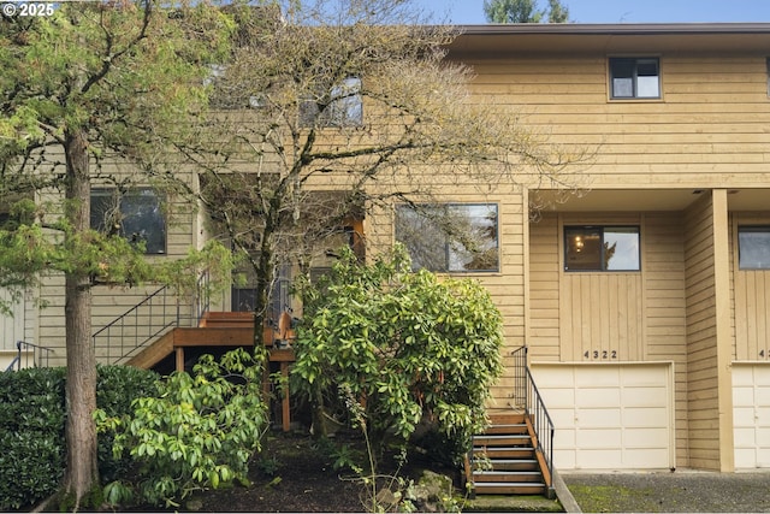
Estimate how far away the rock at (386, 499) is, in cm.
988.3
